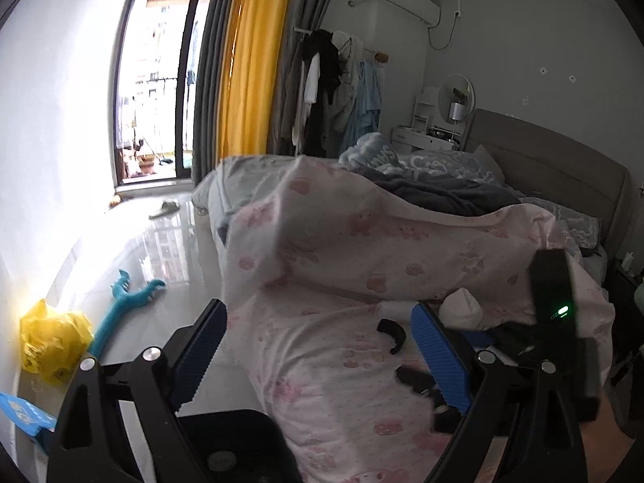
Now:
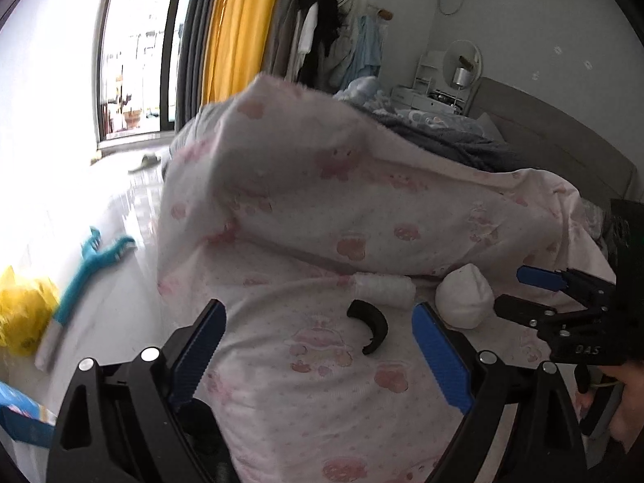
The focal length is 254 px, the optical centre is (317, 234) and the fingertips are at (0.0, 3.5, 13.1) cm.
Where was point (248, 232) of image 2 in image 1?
[299, 277]
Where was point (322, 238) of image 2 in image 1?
[355, 279]
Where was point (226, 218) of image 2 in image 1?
[282, 268]
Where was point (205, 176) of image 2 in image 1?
[271, 238]
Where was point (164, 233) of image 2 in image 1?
[232, 279]
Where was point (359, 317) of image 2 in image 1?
[385, 331]
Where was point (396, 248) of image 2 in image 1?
[408, 282]
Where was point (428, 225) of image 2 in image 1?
[430, 262]
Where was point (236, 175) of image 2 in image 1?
[292, 236]
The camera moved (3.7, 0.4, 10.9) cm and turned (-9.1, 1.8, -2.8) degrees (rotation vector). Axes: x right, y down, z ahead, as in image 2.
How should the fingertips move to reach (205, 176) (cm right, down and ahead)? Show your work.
In image 1: (271, 238)
Lens distortion: too large to triangulate
Estimated depth ≈ 22.8 cm
Right of the camera ≈ -11.0 cm
Down from the camera ≈ -5.7 cm
Offset = (right, down, depth) − fingertips = (-11.0, -5.7, 22.8) − (0.0, 3.5, 13.1) = (-11.0, -9.2, 9.7) cm
Between the fingers? no
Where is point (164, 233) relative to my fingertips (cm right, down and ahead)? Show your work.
In image 1: (232, 279)
Lens distortion: too large to triangulate
Estimated depth ≈ 26.0 cm
Right of the camera ≈ -18.1 cm
Down from the camera ≈ -0.1 cm
Offset = (right, down, depth) − fingertips = (-18.1, -0.1, 26.0) − (0.0, 3.5, 13.1) = (-18.1, -3.6, 12.9) cm
Between the fingers? no
